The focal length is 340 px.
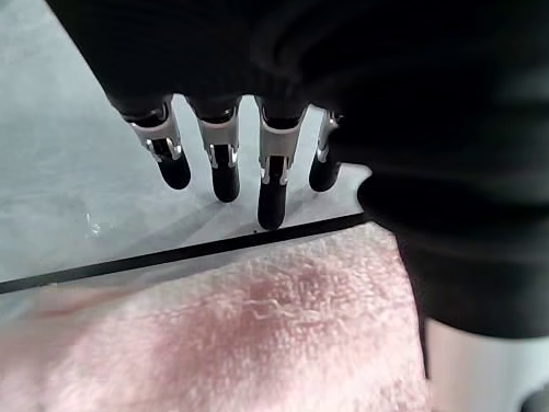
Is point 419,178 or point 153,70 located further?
point 153,70

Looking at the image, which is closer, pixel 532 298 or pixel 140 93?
pixel 532 298

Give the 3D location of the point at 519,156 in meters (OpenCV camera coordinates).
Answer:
(0.034, -0.007, 0.050)

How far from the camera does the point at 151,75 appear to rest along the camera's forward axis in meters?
0.08

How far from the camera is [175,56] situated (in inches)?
3.04

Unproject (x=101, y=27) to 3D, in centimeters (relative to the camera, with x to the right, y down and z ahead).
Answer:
(-3.5, -3.6, 7.2)

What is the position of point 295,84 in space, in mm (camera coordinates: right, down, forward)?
(4, -26, 79)

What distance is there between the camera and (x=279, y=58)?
67mm

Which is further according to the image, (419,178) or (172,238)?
(172,238)

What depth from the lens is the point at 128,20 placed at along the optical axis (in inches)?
2.74

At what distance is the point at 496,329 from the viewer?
0.06 metres

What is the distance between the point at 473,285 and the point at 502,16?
0.04 meters

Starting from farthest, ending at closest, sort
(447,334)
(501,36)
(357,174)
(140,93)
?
(357,174) → (140,93) → (447,334) → (501,36)

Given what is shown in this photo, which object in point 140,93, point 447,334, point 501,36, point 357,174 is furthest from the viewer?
point 357,174

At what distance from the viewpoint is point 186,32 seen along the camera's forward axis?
0.231 ft

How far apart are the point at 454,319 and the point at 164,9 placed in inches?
3.09

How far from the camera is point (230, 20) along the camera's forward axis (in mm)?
66

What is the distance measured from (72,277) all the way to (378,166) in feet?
0.64

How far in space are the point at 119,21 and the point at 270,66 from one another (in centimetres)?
3.0

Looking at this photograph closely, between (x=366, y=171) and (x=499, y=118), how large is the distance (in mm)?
125

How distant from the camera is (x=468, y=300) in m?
0.06

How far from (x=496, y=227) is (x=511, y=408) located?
4.3 centimetres

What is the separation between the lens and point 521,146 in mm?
50
